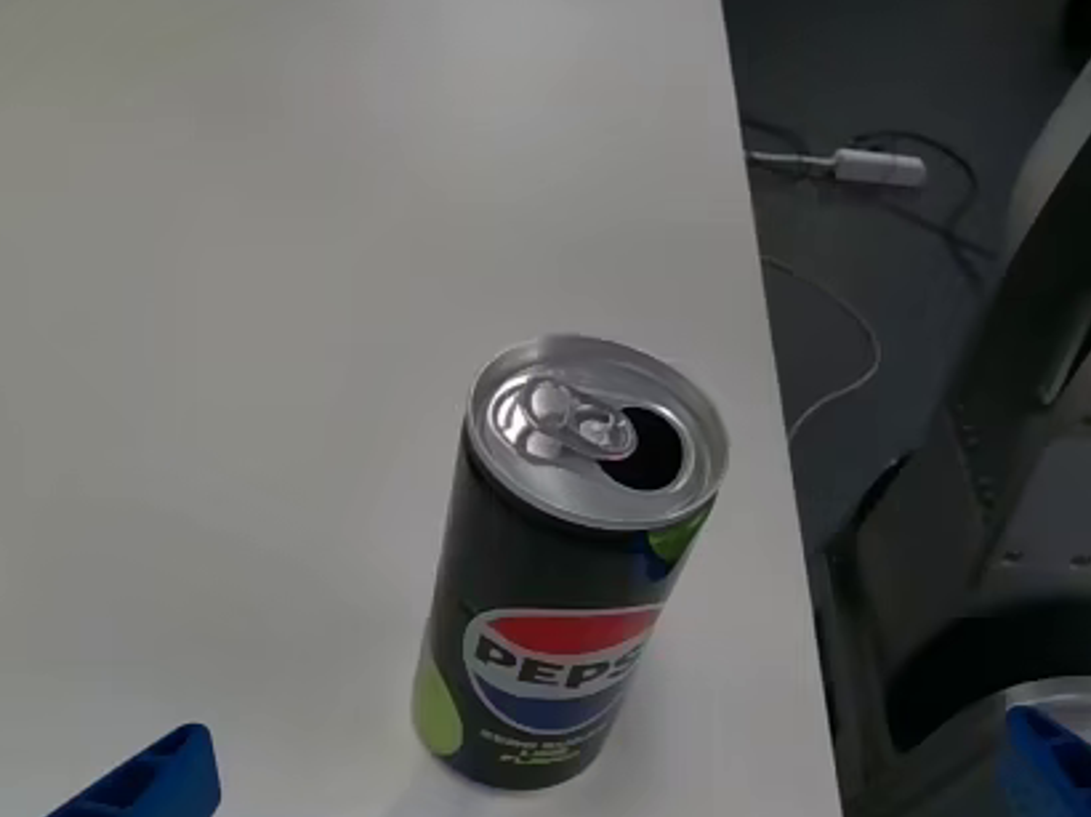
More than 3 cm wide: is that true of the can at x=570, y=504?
yes
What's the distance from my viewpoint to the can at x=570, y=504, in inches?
~7.4 in
